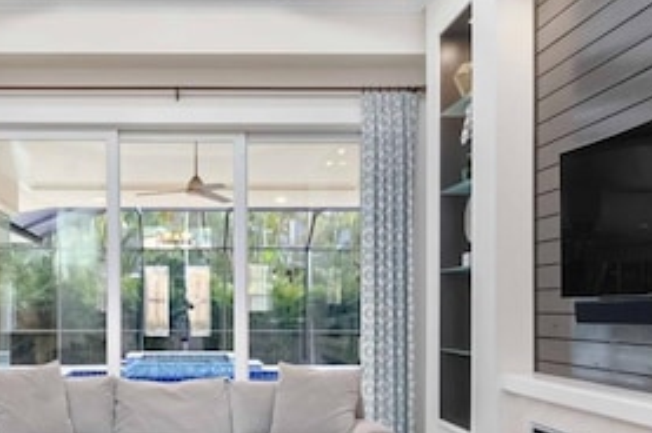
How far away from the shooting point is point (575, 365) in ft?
13.1

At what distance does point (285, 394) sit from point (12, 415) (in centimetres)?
161

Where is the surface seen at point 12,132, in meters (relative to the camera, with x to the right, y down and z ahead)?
(-2.41, -0.65, 5.65)

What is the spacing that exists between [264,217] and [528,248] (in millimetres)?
2231

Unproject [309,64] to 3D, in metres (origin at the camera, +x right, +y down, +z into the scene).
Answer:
(-0.16, -1.13, 5.93)

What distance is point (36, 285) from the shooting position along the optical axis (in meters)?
5.65

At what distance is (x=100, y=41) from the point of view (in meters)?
5.34

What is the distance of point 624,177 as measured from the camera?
3447mm

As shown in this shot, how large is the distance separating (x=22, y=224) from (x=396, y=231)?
9.44 feet

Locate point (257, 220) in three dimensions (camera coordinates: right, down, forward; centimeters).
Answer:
(-55, 3, 602)

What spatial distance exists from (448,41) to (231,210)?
1965 mm

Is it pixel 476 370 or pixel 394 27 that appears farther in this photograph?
pixel 394 27

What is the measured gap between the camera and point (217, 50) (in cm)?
548

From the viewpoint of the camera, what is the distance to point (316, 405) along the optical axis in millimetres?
4501

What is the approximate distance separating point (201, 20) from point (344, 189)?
172cm

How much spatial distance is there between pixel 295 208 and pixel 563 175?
2.57 meters

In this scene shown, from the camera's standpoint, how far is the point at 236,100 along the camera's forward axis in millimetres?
5913

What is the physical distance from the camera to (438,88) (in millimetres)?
5518

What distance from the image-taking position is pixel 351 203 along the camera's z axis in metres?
6.16

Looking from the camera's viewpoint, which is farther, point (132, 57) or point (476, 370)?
point (132, 57)

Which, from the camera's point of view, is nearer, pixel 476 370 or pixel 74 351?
pixel 476 370
